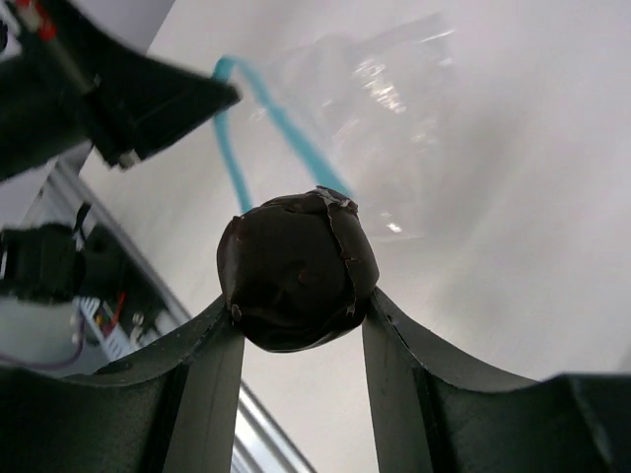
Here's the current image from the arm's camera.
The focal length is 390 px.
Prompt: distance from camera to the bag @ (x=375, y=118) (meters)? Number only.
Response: 0.385

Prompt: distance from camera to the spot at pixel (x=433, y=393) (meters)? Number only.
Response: 0.063

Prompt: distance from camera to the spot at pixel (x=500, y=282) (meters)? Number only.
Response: 0.302

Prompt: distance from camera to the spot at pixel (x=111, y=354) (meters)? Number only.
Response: 0.512

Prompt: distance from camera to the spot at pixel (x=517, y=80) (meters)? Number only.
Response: 0.325

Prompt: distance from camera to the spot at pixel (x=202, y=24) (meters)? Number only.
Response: 0.554

